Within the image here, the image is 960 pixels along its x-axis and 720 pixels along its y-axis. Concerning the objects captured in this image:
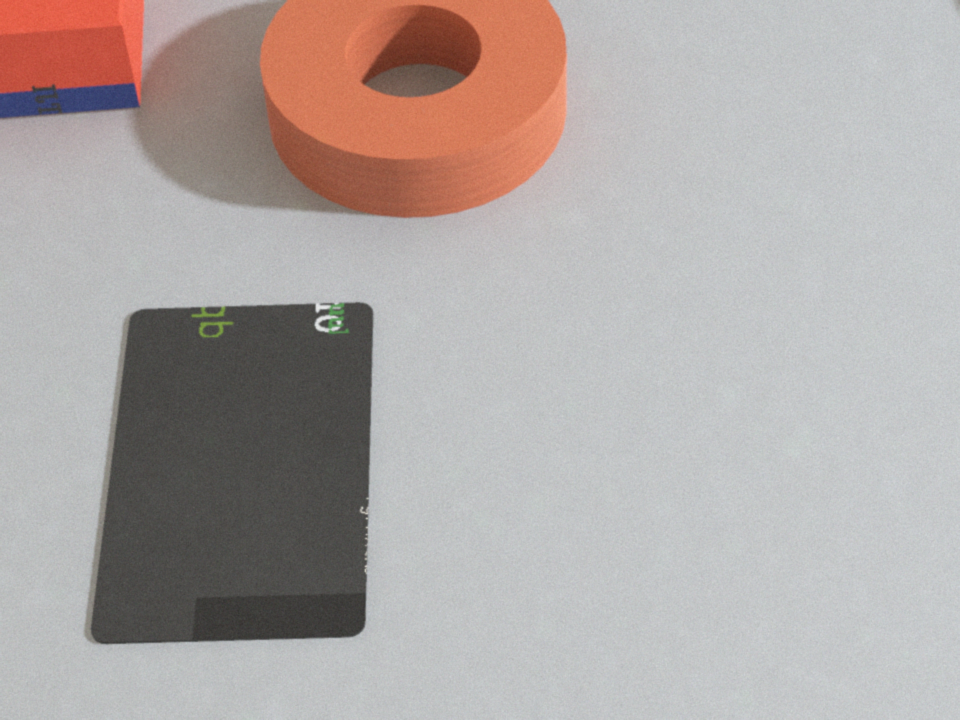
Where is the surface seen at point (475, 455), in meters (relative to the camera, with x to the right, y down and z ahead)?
(-0.001, 0.020, 0.426)

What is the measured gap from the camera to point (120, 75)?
0.49m

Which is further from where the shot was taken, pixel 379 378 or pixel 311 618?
pixel 379 378

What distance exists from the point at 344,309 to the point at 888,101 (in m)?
0.14

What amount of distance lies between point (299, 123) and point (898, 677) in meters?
0.18

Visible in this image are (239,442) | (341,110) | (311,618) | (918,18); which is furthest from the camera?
(918,18)

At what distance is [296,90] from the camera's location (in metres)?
0.47

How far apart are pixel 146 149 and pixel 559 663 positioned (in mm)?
171

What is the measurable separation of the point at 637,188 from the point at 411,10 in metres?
0.07

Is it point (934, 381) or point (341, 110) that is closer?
point (934, 381)

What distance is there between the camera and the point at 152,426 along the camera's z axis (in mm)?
433

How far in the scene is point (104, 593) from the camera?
40.6cm

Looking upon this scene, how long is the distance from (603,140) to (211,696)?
16.9 cm

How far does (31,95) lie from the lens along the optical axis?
0.49 metres

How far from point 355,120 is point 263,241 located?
0.04m

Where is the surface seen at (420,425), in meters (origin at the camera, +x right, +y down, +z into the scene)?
(-0.013, 0.014, 0.432)

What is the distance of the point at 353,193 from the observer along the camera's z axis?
0.47m

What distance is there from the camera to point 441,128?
461 millimetres

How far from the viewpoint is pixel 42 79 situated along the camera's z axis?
1.593ft

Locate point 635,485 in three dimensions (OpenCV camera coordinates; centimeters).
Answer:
(3.2, 2.6, 42.0)

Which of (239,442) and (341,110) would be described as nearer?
(239,442)

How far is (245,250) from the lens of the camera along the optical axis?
0.47 metres

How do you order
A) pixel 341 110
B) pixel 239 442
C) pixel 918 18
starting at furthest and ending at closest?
pixel 918 18 → pixel 341 110 → pixel 239 442
